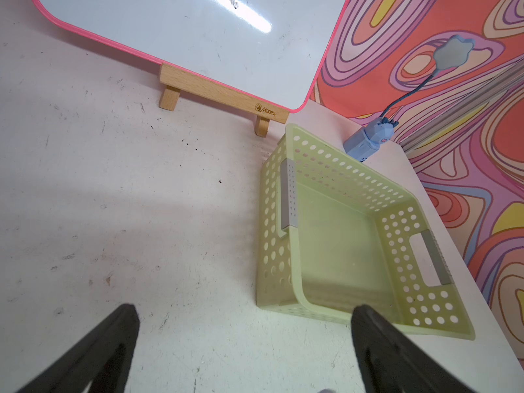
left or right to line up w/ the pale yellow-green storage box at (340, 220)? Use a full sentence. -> To grasp the pale yellow-green storage box at (340, 220), the jaws have to slide right.
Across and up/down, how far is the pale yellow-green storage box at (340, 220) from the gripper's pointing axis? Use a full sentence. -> The gripper should go 6.5 inches to the right and 4.9 inches down.
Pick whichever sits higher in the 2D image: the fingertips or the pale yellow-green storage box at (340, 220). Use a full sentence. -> In the 2D image, the pale yellow-green storage box at (340, 220) appears higher than the fingertips.
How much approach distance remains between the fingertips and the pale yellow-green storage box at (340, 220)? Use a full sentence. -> In the gripper's forward direction, the gap from the tips to the pale yellow-green storage box at (340, 220) measures 10.3 inches.
